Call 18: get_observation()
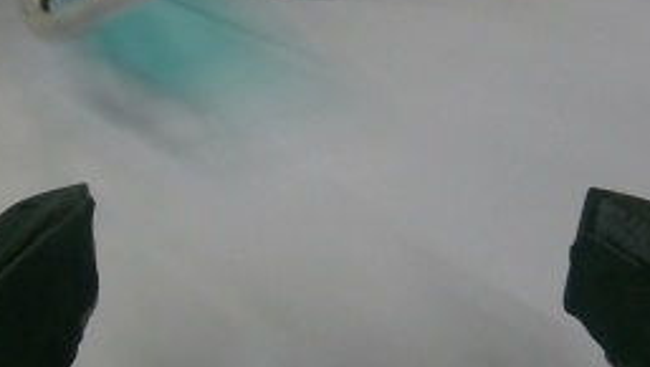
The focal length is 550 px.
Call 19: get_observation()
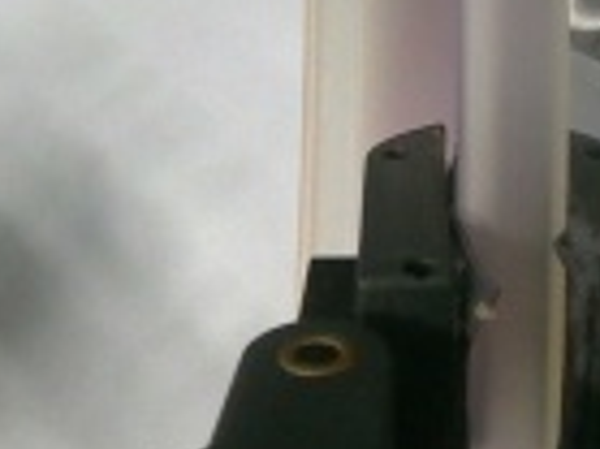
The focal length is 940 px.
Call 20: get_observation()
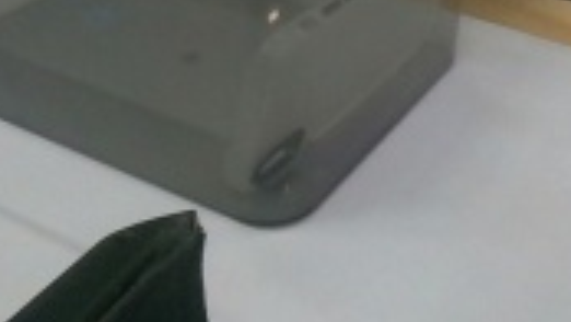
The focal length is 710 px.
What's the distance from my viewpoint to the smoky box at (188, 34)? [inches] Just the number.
9.3
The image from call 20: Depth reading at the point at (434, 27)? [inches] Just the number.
12.6
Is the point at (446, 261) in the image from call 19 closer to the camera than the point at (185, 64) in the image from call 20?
yes
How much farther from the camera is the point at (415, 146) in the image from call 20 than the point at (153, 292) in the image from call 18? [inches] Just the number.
5.8
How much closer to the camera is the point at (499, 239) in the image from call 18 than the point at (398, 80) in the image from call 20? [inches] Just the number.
5.0
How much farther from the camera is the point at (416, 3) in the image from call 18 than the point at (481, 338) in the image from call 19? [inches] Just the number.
7.5
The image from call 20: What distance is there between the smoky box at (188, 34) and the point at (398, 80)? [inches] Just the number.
4.1
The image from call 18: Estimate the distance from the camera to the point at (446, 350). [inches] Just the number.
6.1
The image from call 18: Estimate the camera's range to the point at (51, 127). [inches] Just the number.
8.2
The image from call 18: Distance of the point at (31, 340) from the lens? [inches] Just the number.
2.6
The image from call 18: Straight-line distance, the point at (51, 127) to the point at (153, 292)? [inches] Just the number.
3.6
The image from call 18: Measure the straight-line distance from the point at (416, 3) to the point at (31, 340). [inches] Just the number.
9.8
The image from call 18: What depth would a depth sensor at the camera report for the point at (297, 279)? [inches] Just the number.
6.6
